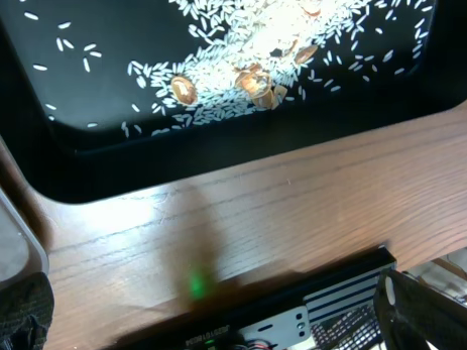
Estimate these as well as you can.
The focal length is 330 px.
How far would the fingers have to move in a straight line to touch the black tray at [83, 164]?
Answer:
0.139 m
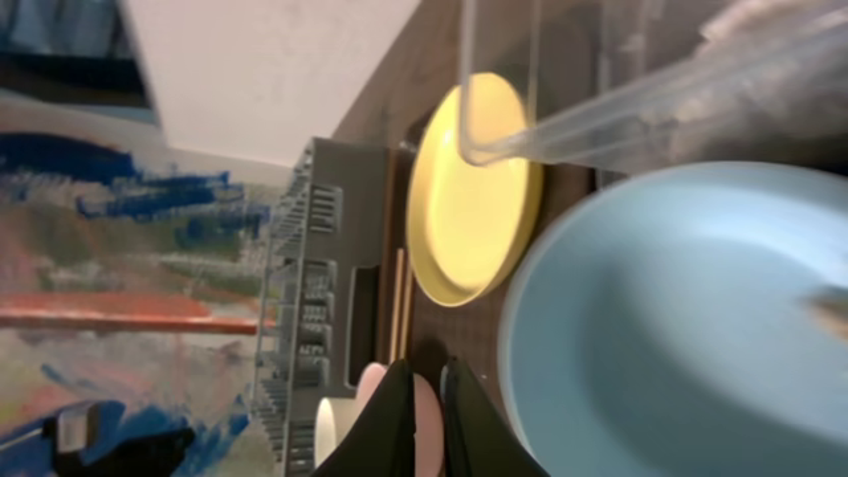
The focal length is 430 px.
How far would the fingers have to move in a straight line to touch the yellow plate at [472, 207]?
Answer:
0.264 m
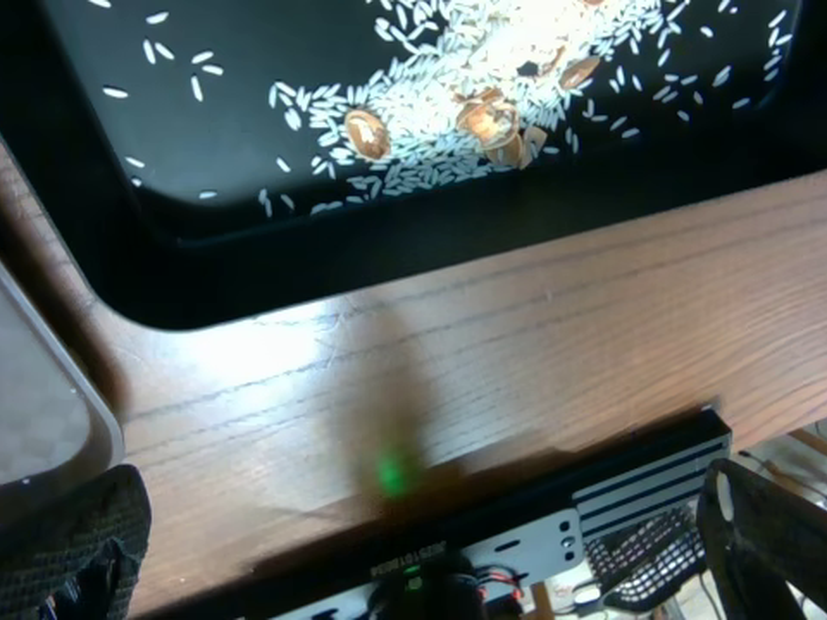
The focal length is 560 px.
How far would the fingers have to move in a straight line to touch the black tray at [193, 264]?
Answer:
0.139 m
